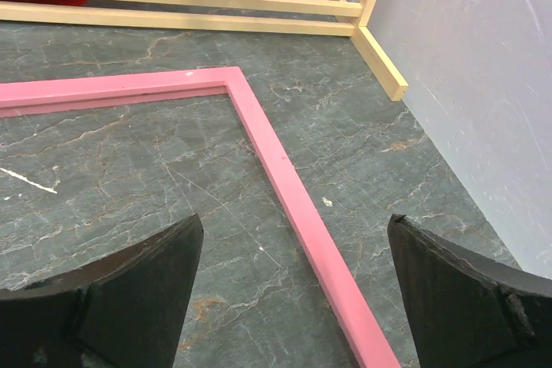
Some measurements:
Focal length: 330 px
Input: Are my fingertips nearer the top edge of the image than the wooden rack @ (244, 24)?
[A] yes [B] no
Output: B
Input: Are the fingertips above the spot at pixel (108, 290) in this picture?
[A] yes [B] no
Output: A
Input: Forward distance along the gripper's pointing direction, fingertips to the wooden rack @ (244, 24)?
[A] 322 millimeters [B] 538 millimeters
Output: A
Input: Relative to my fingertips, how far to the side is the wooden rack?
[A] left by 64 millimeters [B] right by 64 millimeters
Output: A
